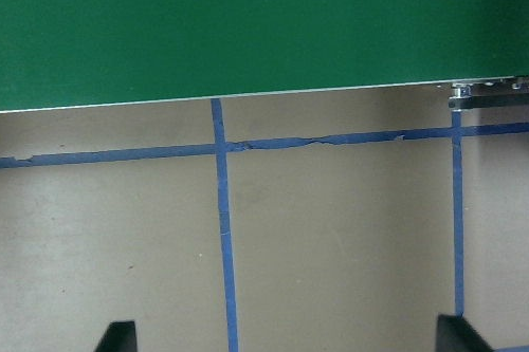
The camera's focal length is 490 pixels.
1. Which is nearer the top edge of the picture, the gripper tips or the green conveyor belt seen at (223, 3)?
the green conveyor belt seen at (223, 3)
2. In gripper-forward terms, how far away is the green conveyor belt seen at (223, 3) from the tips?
252 mm
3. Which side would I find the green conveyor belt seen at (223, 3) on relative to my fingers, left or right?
left
